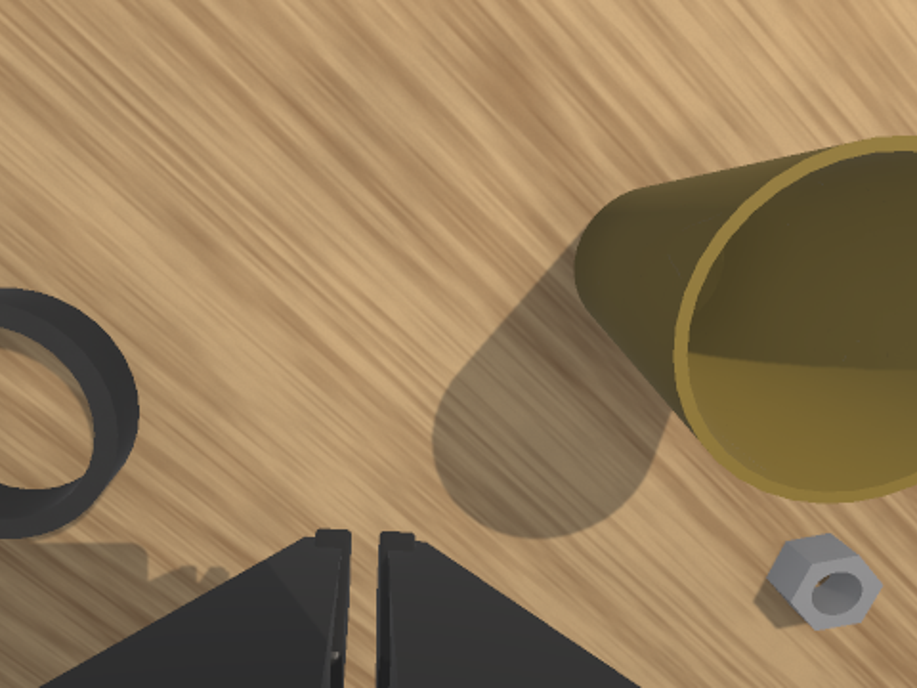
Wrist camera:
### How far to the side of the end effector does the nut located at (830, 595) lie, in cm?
Right 19.4 centimeters

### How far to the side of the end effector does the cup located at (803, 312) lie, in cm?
Right 13.5 centimeters

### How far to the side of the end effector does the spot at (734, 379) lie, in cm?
Right 11.5 centimeters

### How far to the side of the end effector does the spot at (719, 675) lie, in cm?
Right 15.7 centimeters

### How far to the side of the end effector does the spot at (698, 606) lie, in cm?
Right 14.3 centimeters

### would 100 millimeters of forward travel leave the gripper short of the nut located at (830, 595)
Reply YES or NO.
YES

